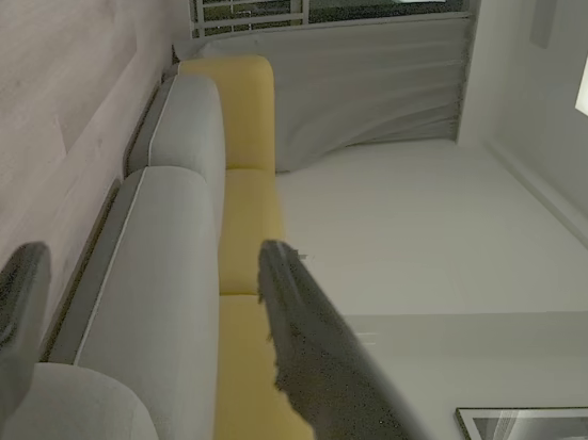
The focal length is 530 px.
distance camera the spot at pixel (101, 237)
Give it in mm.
The spot at pixel (101, 237) sits about 1465 millimeters away.
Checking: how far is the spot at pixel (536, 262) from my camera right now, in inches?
I'd estimate 127.4 inches.
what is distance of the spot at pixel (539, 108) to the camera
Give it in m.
Its depth is about 4.088 meters.
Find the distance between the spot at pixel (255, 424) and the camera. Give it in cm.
Estimated at 166.7 centimeters.
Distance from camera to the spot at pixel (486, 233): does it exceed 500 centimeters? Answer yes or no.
no
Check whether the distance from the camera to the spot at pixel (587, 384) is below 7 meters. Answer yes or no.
yes
